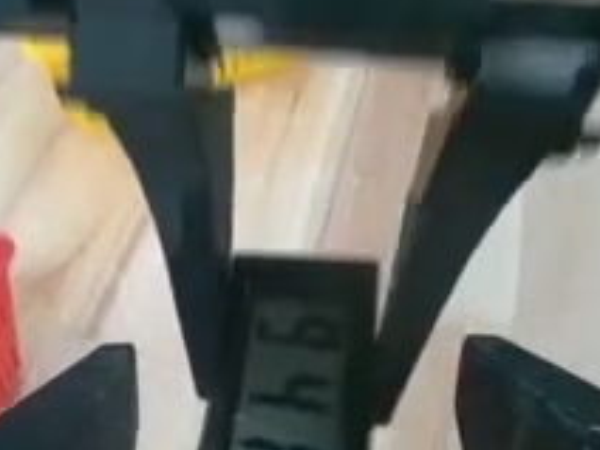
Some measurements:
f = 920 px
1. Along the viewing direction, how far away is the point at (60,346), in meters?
The z-distance from the camera to the point at (60,346) is 0.349 m.
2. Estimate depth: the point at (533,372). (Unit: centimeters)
Along the camera's viewing axis, the point at (533,372) is 9.6 cm out.
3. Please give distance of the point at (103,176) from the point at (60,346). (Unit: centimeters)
Measured point to point, the point at (103,176) and the point at (60,346) are 10.5 cm apart.
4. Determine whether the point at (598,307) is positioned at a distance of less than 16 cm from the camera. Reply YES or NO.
NO
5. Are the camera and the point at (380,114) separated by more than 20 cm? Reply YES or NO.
YES
